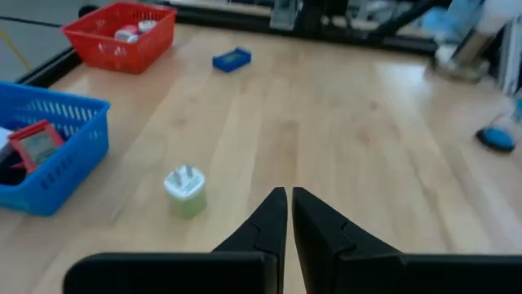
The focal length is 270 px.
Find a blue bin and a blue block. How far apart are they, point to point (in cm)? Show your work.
Blue bin: pixel (75, 113), depth ≈ 26.4 cm
Blue block: pixel (231, 60), depth ≈ 43.2 cm
Offset across the image ≈ 17.5 cm
Depth offset = 43.2 - 26.4 = 16.8 cm
Distance = √(offset across the image² + depth offset²) = √(17.5² + 16.8²) = 24.3 cm
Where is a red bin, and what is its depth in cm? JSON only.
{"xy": [108, 53], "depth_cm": 38.1}
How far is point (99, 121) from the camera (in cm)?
24.8
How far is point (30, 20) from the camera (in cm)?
236.9
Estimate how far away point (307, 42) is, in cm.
54.9
